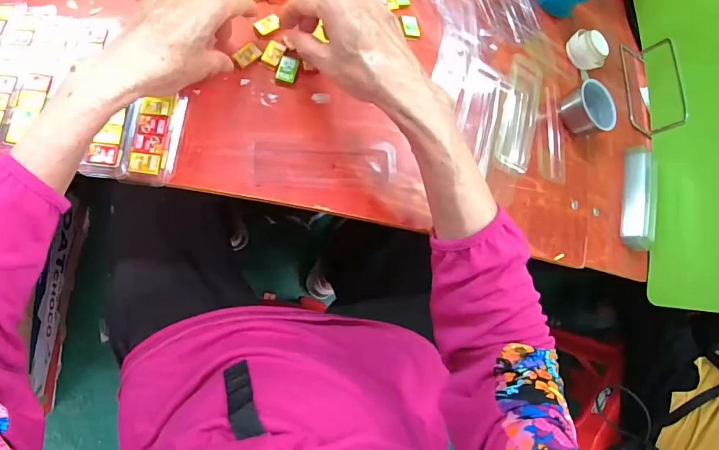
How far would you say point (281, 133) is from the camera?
0.388 meters

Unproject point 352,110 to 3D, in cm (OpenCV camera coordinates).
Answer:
(-0.4, -10.8, 41.3)

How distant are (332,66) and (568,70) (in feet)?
1.203

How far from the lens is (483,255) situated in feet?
1.077

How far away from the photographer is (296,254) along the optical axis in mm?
1053

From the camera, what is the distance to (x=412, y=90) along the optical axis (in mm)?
299

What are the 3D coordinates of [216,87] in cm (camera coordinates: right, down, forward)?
(-12.1, -12.4, 36.6)

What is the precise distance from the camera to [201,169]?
13.96 inches

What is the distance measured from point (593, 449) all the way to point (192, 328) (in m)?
0.846

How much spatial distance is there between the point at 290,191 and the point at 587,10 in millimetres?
586

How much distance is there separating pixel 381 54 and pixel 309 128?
0.122 metres

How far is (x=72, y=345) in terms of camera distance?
813 mm

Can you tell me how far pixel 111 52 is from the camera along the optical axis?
0.230 metres

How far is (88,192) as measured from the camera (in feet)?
2.735

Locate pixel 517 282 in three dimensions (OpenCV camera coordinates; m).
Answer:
(0.128, 0.042, 0.337)

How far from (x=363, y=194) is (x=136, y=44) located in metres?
0.236

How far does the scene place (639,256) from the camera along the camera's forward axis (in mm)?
536
